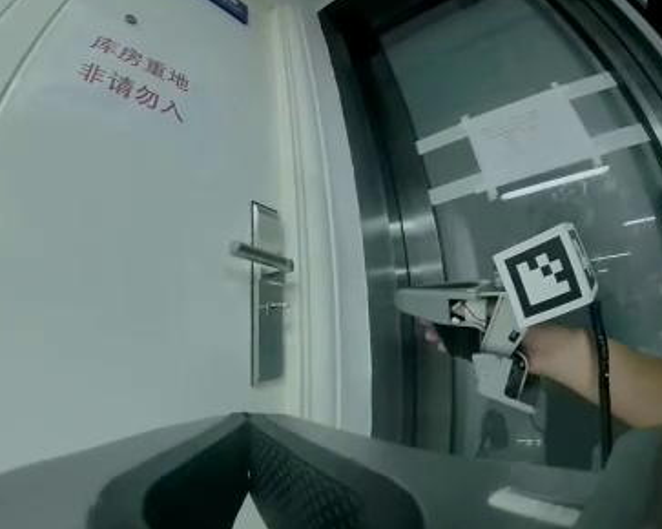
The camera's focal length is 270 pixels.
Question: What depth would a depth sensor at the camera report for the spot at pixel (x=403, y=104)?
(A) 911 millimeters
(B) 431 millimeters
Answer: A

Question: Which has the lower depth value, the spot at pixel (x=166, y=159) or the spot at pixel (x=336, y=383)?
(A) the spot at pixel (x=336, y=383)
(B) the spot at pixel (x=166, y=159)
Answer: B

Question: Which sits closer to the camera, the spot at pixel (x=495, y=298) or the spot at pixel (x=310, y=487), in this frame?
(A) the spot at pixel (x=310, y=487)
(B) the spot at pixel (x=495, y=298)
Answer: A

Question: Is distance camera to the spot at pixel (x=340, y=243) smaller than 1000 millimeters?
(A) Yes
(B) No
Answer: A

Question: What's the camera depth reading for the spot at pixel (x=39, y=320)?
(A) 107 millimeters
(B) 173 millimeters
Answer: B

